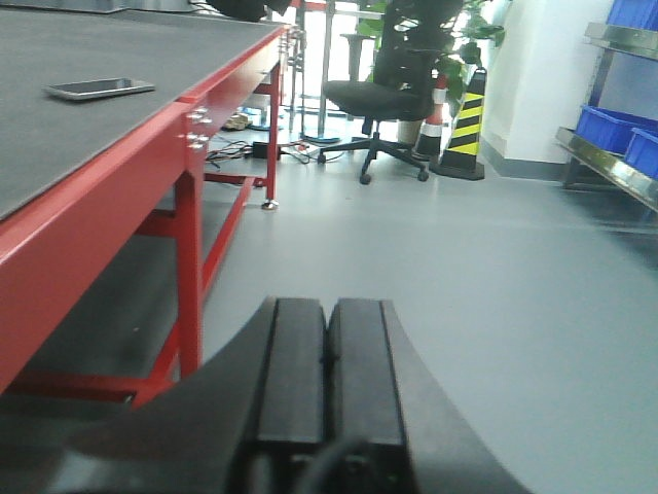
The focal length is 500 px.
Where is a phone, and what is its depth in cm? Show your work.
Location: (99, 91)
Opposite edges: (47, 95), (151, 84)
Apparent span = √((151 − 47)² + (95 − 84)²) = 105 px
Real span ≈ 15.5 cm
Depth = focal length × real span ÷ apparent span = 500 × 15.5 ÷ 105 = 73.8 cm
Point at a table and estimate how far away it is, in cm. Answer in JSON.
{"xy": [63, 236], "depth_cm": 42.2}
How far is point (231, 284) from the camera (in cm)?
176.9
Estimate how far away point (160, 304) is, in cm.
163.2
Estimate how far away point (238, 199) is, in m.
2.100
